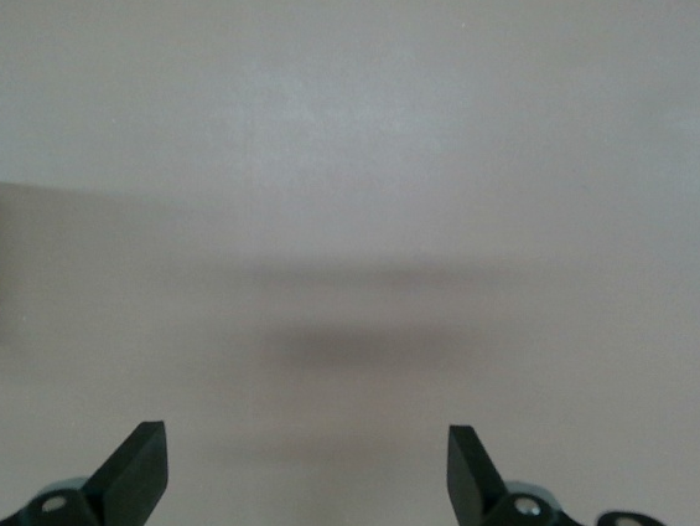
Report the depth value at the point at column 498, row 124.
It's 0.519 m away.

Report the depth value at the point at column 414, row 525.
It's 0.592 m away.

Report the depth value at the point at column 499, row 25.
It's 0.503 m away.

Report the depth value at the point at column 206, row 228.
It's 0.535 m away.

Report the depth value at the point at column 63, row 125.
It's 0.517 m away.

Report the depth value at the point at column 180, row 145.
It's 0.521 m away.

